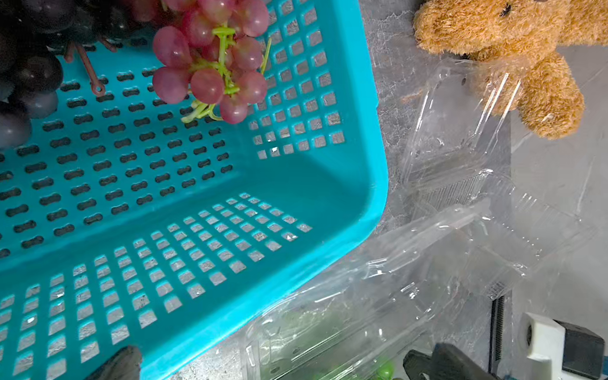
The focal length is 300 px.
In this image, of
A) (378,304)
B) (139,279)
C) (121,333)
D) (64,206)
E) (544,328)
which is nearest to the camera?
(121,333)

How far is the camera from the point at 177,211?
185 millimetres

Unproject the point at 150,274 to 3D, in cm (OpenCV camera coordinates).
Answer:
(-7.3, 3.7, 13.7)

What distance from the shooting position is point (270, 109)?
0.636ft

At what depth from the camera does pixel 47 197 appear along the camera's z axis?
0.15m

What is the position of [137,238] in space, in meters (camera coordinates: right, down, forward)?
(-0.094, 0.026, 0.162)

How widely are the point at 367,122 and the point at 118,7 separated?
134 millimetres

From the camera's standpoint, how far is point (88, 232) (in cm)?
16.2

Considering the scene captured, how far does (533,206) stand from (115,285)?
2.180ft

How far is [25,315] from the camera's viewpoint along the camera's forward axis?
120 mm

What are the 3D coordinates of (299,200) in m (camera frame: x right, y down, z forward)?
(-0.003, 0.006, 0.179)

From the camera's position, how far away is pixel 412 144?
1.177 feet

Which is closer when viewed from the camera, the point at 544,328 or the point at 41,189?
the point at 41,189

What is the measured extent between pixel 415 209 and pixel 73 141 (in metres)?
0.34

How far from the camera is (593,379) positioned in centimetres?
25.9

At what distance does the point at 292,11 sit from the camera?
0.16 m

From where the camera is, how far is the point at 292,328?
262 millimetres

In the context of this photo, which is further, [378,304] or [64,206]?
[378,304]

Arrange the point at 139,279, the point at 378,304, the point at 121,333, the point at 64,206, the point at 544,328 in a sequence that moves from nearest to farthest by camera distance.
1. the point at 121,333
2. the point at 139,279
3. the point at 64,206
4. the point at 544,328
5. the point at 378,304

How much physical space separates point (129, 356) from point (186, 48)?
5.15 inches

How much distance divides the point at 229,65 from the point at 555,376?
341mm

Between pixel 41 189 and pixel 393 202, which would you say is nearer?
pixel 41 189

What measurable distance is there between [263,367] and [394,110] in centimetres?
27.5
